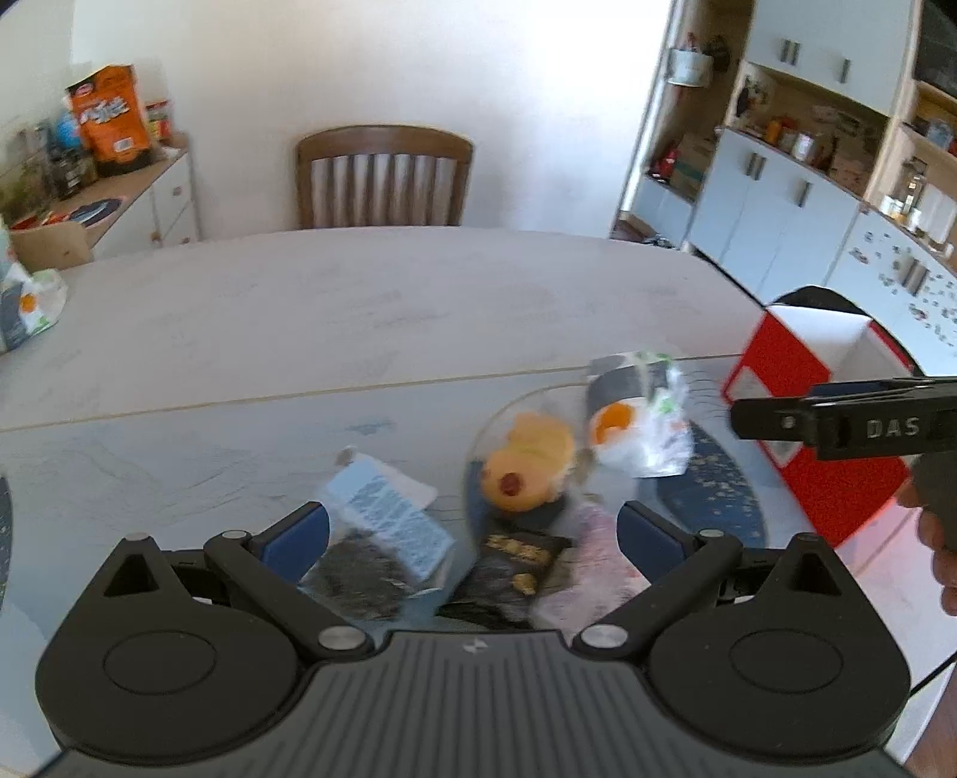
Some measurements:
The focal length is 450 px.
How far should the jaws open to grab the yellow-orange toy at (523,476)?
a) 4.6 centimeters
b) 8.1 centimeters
a) 4.6 centimeters
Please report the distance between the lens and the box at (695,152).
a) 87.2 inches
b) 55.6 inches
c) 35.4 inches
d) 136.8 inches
a) 87.2 inches
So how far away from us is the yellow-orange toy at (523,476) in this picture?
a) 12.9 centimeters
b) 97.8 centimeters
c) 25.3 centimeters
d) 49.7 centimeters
c) 25.3 centimeters
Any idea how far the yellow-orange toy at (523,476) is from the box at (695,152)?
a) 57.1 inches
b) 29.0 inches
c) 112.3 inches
c) 112.3 inches
